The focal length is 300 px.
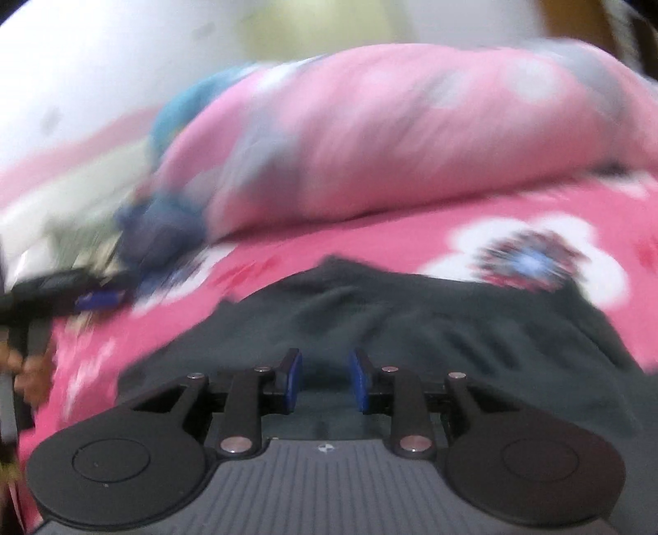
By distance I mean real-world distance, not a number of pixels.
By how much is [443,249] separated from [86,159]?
130.5cm

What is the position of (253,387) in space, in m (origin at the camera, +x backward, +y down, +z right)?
(-0.086, 0.031, -0.022)

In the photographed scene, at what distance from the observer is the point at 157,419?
0.062 m

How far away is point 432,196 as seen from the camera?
0.456 metres

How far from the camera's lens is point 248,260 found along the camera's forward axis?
48.9cm

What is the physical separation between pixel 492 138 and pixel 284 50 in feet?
6.534

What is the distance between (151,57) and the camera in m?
1.138

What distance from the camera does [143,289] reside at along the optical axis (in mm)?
537

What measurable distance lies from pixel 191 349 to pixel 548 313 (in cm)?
28.6

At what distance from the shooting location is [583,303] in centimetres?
17.3

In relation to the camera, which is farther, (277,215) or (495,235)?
(277,215)

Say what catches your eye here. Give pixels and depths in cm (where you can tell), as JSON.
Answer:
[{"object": "pink floral blanket", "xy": [370, 243], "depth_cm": 40.4}, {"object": "dark grey garment", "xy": [411, 321]}]

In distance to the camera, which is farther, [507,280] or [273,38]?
[273,38]

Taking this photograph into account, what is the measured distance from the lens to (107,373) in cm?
32.2

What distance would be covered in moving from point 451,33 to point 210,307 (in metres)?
2.382

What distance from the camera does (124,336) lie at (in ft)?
1.319

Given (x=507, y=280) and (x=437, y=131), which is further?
(x=437, y=131)

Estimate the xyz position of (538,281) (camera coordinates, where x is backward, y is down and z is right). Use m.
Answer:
(-0.243, -0.001, 0.202)
